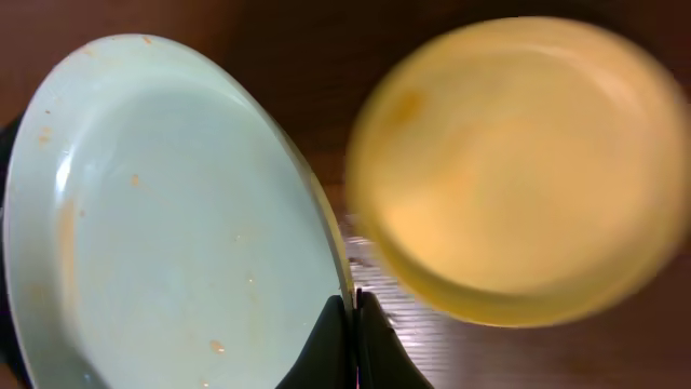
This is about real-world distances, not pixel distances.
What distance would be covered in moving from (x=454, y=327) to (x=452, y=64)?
18.4 centimetres

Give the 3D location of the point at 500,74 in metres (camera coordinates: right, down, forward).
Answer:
(0.095, -0.072, 0.210)

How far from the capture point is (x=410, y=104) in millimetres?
227

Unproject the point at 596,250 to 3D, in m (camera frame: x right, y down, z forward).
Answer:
(0.158, 0.035, 0.216)

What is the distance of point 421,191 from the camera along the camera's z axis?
0.787 feet

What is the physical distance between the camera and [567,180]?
0.705 ft

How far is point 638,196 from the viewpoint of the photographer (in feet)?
0.667

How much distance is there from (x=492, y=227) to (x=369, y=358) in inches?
7.71

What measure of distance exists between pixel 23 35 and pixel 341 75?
0.961 feet

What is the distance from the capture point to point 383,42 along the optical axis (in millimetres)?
232

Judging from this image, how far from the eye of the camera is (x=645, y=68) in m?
0.181

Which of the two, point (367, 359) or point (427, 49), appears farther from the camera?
point (427, 49)

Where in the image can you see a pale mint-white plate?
[173, 205]

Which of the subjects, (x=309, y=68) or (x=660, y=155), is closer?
(x=660, y=155)

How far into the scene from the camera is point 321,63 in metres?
0.246

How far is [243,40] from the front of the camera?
25.7cm

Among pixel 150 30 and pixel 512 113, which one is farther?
pixel 150 30

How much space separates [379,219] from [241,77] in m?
0.148

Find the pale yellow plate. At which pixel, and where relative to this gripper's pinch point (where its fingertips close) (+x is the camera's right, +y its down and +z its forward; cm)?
(518, 162), offset (11.2, -5.4, 12.5)
